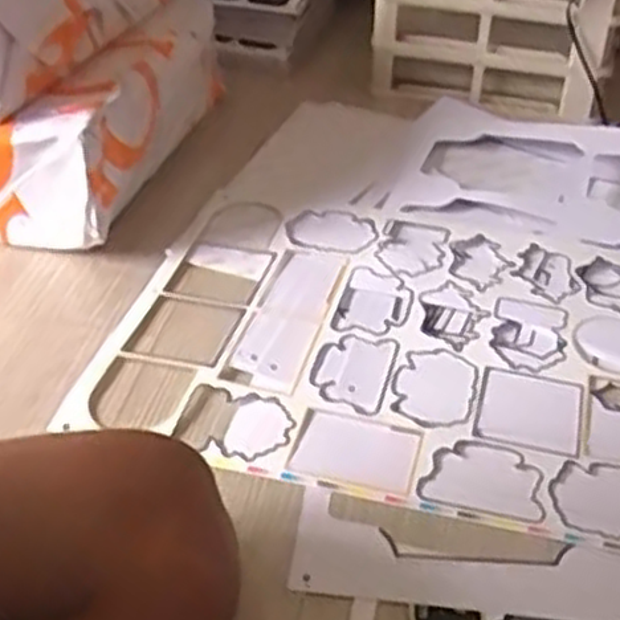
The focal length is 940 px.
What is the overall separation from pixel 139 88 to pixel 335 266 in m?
0.236

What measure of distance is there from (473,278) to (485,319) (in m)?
0.050

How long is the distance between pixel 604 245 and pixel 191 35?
431 millimetres

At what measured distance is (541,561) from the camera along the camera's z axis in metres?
0.564

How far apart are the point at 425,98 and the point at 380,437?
1.665ft

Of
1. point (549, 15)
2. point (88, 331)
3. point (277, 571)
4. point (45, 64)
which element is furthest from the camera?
point (549, 15)

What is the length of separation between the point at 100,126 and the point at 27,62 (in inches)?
3.24

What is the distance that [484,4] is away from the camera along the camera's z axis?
3.159 ft

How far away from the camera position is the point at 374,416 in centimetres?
65.4

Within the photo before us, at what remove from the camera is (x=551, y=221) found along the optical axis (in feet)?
2.713

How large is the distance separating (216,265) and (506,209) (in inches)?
10.58

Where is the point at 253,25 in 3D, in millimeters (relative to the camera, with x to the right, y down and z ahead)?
(-65, -330, 1083)

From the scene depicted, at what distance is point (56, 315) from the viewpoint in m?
0.728

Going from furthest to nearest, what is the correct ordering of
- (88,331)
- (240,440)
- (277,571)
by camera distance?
1. (88,331)
2. (240,440)
3. (277,571)

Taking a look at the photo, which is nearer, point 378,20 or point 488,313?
point 488,313

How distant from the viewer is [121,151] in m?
0.779

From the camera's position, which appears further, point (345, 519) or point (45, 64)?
point (45, 64)

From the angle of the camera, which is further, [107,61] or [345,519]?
[107,61]

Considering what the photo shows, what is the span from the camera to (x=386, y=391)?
67.1 centimetres

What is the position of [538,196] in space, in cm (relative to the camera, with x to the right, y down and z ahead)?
(21.7, -10.7, 86.9)

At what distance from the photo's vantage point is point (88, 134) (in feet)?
2.415

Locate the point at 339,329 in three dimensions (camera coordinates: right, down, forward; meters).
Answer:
(0.023, 0.015, 0.725)

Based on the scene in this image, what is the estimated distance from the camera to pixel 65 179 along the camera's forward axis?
75.3 cm
